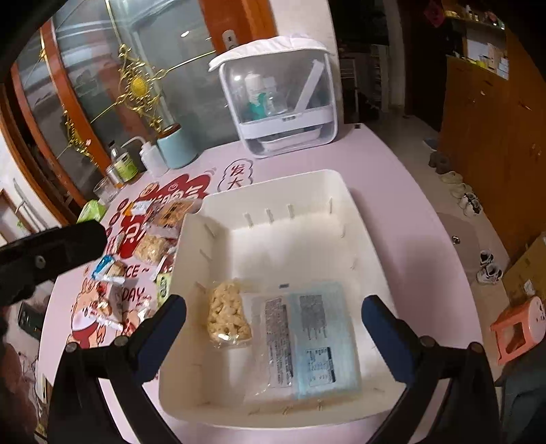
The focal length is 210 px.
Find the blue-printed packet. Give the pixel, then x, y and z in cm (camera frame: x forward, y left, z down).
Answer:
[316,336], at (21.2, -4.8, 11.5)

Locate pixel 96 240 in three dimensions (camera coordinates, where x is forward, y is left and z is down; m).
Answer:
(0.066, 0.077, 0.002)

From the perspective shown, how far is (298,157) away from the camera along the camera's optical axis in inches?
19.57

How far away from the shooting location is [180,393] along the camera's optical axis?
0.169 m

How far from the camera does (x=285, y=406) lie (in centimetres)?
17.2

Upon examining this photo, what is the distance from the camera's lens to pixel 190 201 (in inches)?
16.57

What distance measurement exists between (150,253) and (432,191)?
177.0cm

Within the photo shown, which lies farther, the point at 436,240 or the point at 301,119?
the point at 301,119

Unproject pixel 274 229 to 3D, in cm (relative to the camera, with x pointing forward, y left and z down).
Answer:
(36.1, -0.1, -1.0)

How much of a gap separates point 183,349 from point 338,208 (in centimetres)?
30.4

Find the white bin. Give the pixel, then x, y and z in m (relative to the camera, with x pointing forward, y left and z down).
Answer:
(280, 191), at (0.323, -0.011, -0.069)

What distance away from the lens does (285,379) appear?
0.599ft

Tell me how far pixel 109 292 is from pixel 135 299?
0.059 m

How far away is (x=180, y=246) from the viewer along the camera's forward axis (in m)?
0.270

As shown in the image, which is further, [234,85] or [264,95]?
[264,95]

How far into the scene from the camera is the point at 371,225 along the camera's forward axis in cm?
32.7

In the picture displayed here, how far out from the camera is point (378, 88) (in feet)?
6.826

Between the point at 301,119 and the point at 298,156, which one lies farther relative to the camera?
the point at 298,156

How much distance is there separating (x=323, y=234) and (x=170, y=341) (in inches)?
11.32
